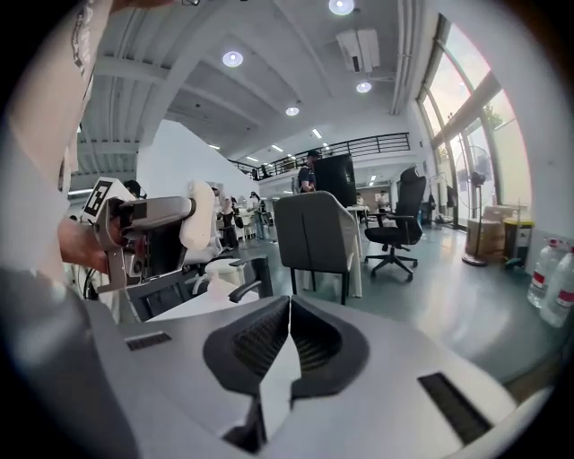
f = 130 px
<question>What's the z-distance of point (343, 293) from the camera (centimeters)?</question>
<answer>73.3</answer>
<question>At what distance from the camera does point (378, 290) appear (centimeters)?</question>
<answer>102.8</answer>
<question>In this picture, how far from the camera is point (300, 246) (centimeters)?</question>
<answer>70.3</answer>
